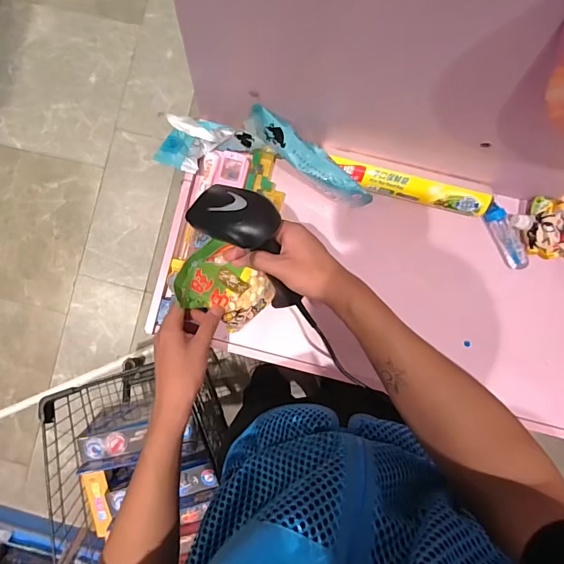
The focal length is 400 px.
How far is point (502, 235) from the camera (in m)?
0.587
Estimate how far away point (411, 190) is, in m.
0.576
